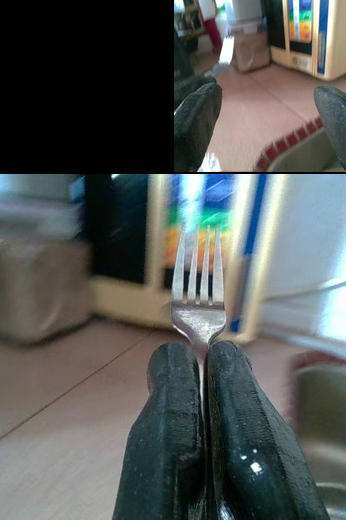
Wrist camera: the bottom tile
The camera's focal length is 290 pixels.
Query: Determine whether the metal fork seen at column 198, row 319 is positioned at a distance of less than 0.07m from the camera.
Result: No
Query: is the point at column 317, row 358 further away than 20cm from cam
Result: Yes
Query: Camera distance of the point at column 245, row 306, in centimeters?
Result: The depth is 32.7cm.
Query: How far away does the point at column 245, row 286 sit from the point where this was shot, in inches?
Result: Looks like 12.5in.
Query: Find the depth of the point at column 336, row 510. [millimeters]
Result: Roughly 345mm.
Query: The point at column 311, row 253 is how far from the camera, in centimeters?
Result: The camera is 42.5cm from the point at column 311, row 253.
